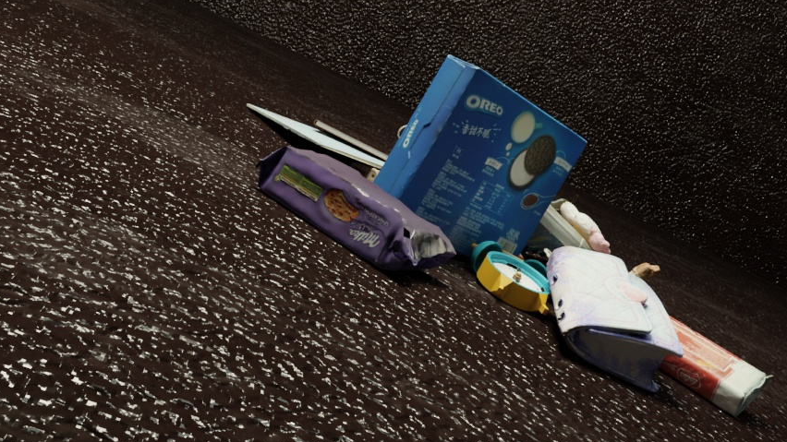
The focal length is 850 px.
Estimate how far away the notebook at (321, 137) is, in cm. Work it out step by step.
Edge pixels: (247, 104), (382, 167)
Physical span ≈ 22.6 cm
Span in pixels = √((382 - 247)² + (167 - 104)²) = 149 px
Distance from the camera = focal length × physical span / span in pixels = 850 × 22.6 / 149 = 128.9 cm
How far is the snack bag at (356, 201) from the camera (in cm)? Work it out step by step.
Edge pixels: (269, 155), (437, 266)
Physical span ≈ 20.4 cm
Span in pixels = √((437 - 269)² + (266 - 155)²) = 201 px
Distance from the camera = focal length × physical span / span in pixels = 850 × 20.4 / 201 = 86.3 cm
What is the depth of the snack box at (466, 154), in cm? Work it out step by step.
Edge pixels: (543, 110), (455, 251)
Physical span ≈ 19.5 cm
Span in pixels = √((543 - 455)² + (251 - 110)²) = 166 px
Distance from the camera = focal length × physical span / span in pixels = 850 × 19.5 / 166 = 99.8 cm
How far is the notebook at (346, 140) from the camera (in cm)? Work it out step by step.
Edge pixels: (314, 122), (387, 158)
Physical span ≈ 13.4 cm
Span in pixels = √((387 - 314)² + (158 - 122)²) = 81 px
Distance from the camera = focal length × physical span / span in pixels = 850 × 13.4 / 81 = 140.6 cm
